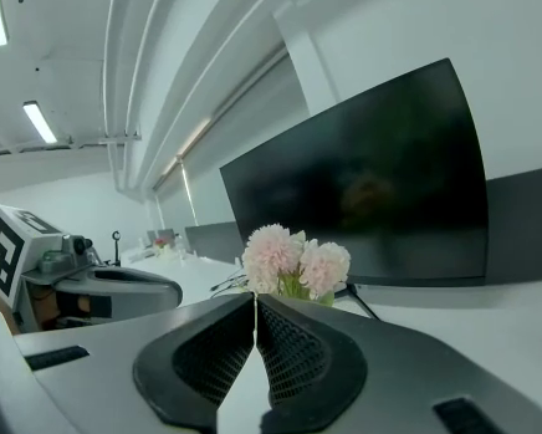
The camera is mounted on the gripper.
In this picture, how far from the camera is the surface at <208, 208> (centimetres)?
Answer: Around 158cm.
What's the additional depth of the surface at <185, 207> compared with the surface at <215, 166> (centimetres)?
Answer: Around 63cm.
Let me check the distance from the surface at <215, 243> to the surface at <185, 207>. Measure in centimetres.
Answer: Around 113cm.
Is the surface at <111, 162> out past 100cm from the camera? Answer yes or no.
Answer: Yes.
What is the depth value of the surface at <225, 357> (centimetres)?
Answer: Around 8cm.
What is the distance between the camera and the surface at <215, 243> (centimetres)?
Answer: Around 106cm.
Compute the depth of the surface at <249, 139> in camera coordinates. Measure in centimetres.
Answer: Around 102cm.
